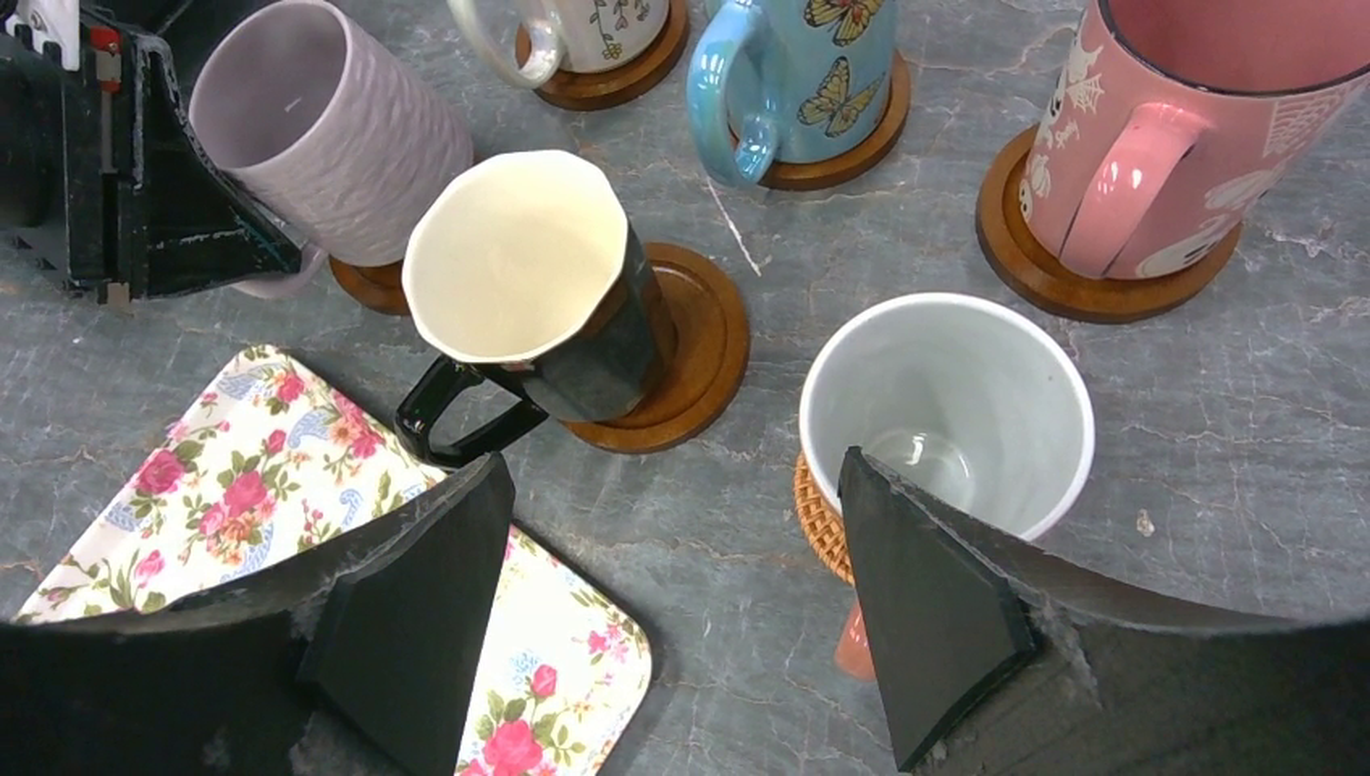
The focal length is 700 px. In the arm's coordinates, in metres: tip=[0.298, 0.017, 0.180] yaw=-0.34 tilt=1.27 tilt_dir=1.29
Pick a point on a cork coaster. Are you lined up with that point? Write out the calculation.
Cork coaster: pixel (819, 529)
Spot straight below the gripper: (751, 571)
Offset right in the picture ~ 0.030 m
Offset up in the picture ~ 0.016 m
Picture right, in the arm's axes = (cos(yaw), sin(yaw)) = (cos(-0.34), sin(-0.34)) = (0.943, -0.333)
Picture up, in the arm's axes = (-sin(yaw), cos(yaw)) = (0.333, 0.943)
Move = offset right * picture right + offset up * picture up = 0.030 * (0.943, -0.333) + 0.016 * (0.333, 0.943) = (0.034, 0.005) m
Target = tip + move = (0.298, 0.017) + (0.034, 0.005) = (0.332, 0.022) m
Distance to move = sqrt(0.034**2 + 0.005**2) = 0.034 m
Lined up (within 0.02 m)? 0.034 >= 0.02, so no
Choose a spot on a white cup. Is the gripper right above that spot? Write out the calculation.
White cup: pixel (944, 387)
Spot straight below the gripper: (751, 571)
Offset right in the picture ~ 0.079 m
Offset up in the picture ~ 0.058 m
Picture right, in the arm's axes = (cos(yaw), sin(yaw)) = (cos(-0.34), sin(-0.34)) = (0.943, -0.333)
Picture up, in the arm's axes = (-sin(yaw), cos(yaw)) = (0.333, 0.943)
Move = offset right * picture right + offset up * picture up = 0.079 * (0.943, -0.333) + 0.058 * (0.333, 0.943) = (0.094, 0.028) m
Target = tip + move = (0.298, 0.017) + (0.094, 0.028) = (0.392, 0.045) m
Distance to move = sqrt(0.094**2 + 0.028**2) = 0.098 m
Lined up (within 0.02 m)? 0.098 >= 0.02, so no
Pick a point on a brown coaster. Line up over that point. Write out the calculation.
Brown coaster: pixel (687, 403)
Spot straight below the gripper: (751, 571)
Offset right in the picture ~ -0.027 m
Offset up in the picture ~ 0.075 m
Picture right, in the arm's axes = (cos(yaw), sin(yaw)) = (cos(-0.34), sin(-0.34)) = (0.943, -0.333)
Picture up, in the arm's axes = (-sin(yaw), cos(yaw)) = (0.333, 0.943)
Move = offset right * picture right + offset up * picture up = -0.027 * (0.943, -0.333) + 0.075 * (0.333, 0.943) = (0.000, 0.080) m
Target = tip + move = (0.298, 0.017) + (0.000, 0.080) = (0.298, 0.097) m
Distance to move = sqrt(0.000**2 + 0.080**2) = 0.080 m
Lined up before the move (within 0.02 m)? 0.080 >= 0.02, so no
